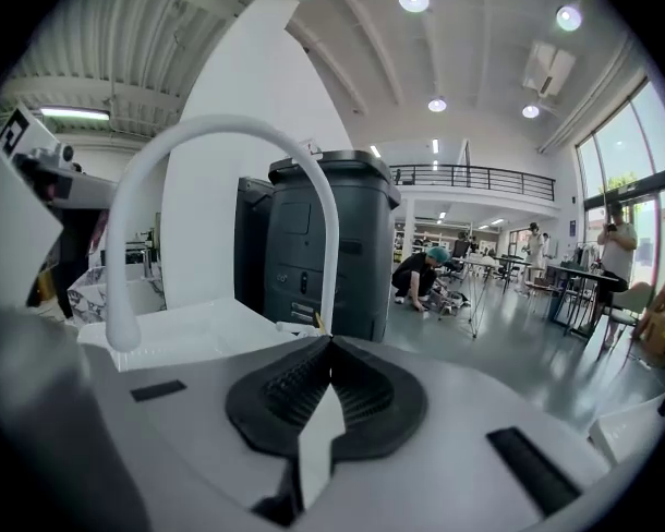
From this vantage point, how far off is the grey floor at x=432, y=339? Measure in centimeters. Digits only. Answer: 123.3
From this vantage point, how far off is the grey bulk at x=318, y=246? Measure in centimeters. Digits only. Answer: 59.4
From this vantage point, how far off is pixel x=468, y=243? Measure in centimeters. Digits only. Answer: 283.4
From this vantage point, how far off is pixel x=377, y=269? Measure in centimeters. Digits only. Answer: 57.9
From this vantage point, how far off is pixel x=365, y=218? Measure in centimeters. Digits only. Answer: 54.3
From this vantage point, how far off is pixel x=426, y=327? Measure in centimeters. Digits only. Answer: 142.4
